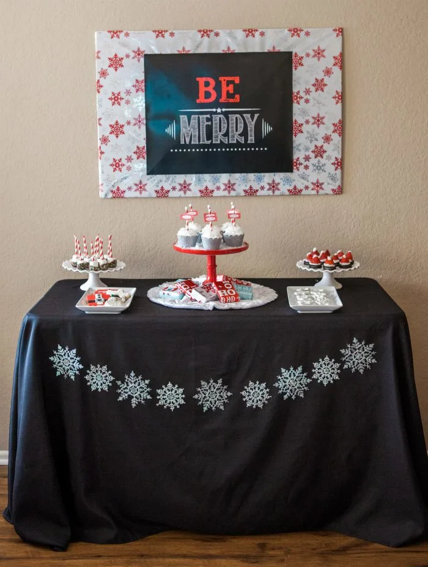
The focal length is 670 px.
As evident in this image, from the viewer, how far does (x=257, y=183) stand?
8.54 ft

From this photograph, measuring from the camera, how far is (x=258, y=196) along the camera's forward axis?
262 centimetres

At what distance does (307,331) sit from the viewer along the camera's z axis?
2.16m

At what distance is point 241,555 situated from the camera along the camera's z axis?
2.21m

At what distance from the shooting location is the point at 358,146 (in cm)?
258

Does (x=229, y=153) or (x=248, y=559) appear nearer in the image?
(x=248, y=559)

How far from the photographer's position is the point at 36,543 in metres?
2.27

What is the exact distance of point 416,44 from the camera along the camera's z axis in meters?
2.49

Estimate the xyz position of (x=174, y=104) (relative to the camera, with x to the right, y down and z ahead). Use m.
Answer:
(-0.15, -0.68, 2.55)

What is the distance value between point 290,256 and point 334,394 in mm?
681

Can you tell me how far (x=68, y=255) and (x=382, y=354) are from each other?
50.8 inches

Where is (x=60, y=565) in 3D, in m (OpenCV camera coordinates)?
(-0.50, 0.91, 2.17)

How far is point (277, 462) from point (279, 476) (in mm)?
53

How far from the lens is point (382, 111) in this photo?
2.55 meters

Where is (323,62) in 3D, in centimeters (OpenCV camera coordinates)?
(41, -83, 251)

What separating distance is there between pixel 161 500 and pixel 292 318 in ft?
2.56

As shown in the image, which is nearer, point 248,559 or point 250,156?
point 248,559

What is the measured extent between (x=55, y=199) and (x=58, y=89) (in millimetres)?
421

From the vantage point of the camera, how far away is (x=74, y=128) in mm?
2584

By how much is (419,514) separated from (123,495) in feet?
3.27

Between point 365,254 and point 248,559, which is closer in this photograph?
point 248,559
